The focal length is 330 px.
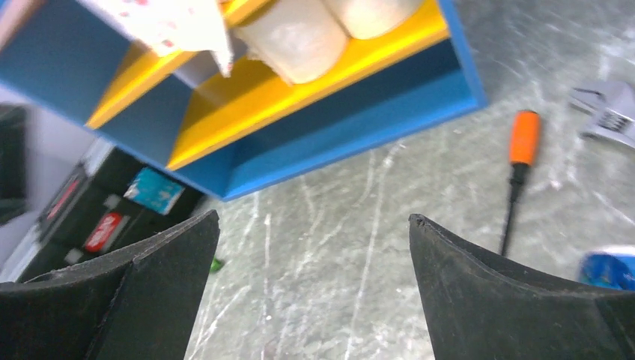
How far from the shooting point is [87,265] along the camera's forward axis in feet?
0.286

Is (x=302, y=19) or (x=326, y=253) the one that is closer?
(x=302, y=19)

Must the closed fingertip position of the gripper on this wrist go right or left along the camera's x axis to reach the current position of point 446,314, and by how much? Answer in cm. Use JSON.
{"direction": "right", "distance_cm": 4.4}

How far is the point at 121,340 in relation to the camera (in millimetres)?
81

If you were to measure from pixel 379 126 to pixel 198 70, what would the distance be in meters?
0.393

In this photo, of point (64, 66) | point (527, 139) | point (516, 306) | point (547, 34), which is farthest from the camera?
point (64, 66)

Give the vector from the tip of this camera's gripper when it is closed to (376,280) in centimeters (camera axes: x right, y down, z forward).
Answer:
(7.1, 10.7, 25.0)

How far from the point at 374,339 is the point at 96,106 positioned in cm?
51.9

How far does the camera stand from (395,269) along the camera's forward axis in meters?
0.391

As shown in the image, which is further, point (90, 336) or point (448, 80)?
point (448, 80)

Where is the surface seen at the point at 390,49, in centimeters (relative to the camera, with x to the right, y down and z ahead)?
(7.5, -14.5, 36.3)

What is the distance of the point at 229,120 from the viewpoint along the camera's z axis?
51.1cm

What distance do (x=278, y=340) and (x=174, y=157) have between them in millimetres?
350

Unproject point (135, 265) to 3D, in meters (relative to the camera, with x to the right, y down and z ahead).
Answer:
(-0.051, 0.024, 0.087)

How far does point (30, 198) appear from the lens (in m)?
0.261

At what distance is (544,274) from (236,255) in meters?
0.547

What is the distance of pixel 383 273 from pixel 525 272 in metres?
0.333

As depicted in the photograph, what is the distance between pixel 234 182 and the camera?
0.663 meters

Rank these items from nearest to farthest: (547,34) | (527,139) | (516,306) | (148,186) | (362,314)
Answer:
(516,306), (527,139), (362,314), (547,34), (148,186)

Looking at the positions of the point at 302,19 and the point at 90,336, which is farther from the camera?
the point at 302,19

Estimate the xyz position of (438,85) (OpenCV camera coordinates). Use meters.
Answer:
(0.167, -0.135, 0.471)

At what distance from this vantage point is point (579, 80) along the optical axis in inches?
14.50

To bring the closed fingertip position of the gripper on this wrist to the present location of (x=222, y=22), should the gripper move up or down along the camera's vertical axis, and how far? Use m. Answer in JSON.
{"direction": "up", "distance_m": 0.176}

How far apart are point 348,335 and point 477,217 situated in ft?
0.669

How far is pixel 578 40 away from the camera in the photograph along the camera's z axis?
39.1 centimetres

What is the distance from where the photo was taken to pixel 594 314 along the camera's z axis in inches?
1.82

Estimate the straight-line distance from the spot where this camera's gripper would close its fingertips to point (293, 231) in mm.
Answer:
378
